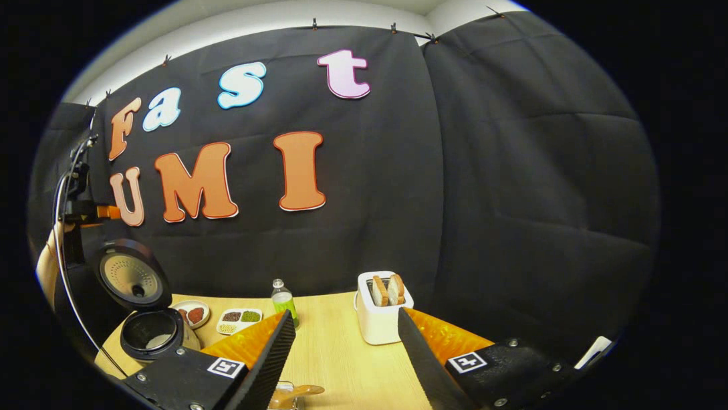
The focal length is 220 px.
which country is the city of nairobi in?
kenya

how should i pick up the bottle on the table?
grip it gently around the middle and keep it upright so it doesn't tip or spill.

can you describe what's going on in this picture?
a two-fingered gripper with orange and black jaws is reaching over a light wooden table with some kitchen things on it. black cloth hangs behind the table, with big colourful letters stuck on it.

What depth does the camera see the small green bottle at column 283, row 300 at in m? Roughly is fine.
Approximately 0.52 m

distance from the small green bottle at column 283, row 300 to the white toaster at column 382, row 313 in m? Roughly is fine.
Approximately 0.29 m

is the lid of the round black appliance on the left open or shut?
it's open

